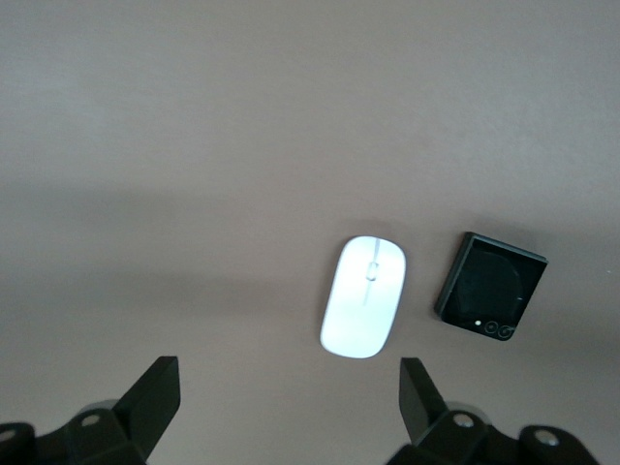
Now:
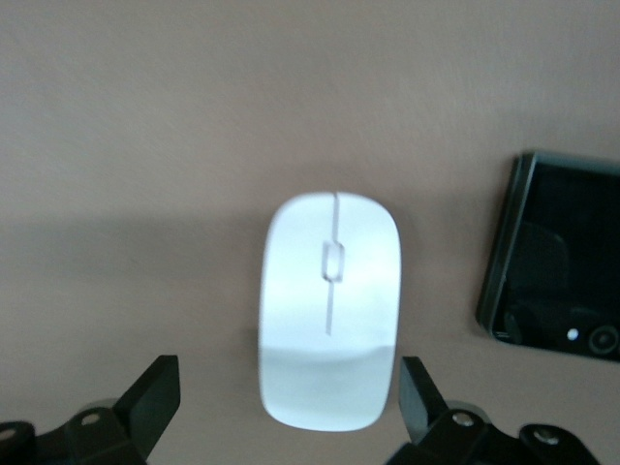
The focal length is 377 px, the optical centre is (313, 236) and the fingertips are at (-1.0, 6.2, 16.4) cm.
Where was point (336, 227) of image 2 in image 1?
[376, 254]
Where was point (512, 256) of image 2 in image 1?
[456, 282]
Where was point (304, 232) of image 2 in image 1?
[360, 254]
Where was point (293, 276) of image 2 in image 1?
[351, 275]
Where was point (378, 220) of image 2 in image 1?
[396, 254]
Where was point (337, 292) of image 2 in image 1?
[372, 286]
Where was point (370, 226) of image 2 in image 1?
[392, 256]
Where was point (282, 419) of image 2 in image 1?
[328, 347]
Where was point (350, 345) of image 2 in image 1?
[373, 312]
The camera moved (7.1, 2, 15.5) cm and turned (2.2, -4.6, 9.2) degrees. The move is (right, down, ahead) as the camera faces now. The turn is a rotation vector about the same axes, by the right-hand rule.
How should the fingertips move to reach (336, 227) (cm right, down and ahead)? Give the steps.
Match in image 1: (376, 254)
Lens distortion: small
Corrected for the turn = (376, 254) rotated by (-2.2, 4.6, -9.2) degrees = (411, 256)
Parallax in x = 411 - 336 = 75 px
Pixels from centre = 411 - 313 = 98 px
Depth = (focal length * move right - pixels from centre * move ahead) / parallax = (377 * 7.1 - 98 * 15.5) / 75 = (2676.7 - 1519) / 75 = 1157.7 / 75 = 15.4 cm
Right of the camera = (x - centre x) * depth / focal length = (336 - 313) * 15.4 / 377 = 0.9 cm
Down from the camera = (y - centre y) * depth / focal length = (227 - 236) * 15.4 / 377 = -0.4 cm
Offset = (right, down, depth) - fingertips = (0.9, -0.4, 15.4) - (-1.0, 6.2, 16.4) = (1.9, -6.6, -1.0) cm
Between the fingers? no
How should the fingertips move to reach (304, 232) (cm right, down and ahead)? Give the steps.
Match in image 1: (360, 254)
Lens distortion: small
Corrected for the turn = (360, 254) rotated by (-2.2, 4.6, -9.2) degrees = (395, 259)
Parallax in x = 395 - 304 = 91 px
Pixels from centre = 395 - 313 = 82 px
Depth = (focal length * move right - pixels from centre * move ahead) / parallax = (377 * 7.1 - 82 * 15.5) / 91 = (2676.7 - 1271) / 91 = 1405.7 / 91 = 15.4 cm
Right of the camera = (x - centre x) * depth / focal length = (304 - 313) * 15.4 / 377 = -0.4 cm
Down from the camera = (y - centre y) * depth / focal length = (232 - 236) * 15.4 / 377 = -0.2 cm
Offset = (right, down, depth) - fingertips = (-0.4, -0.2, 15.4) - (-1.0, 6.2, 16.4) = (0.6, -6.4, -1.0) cm
Between the fingers? no
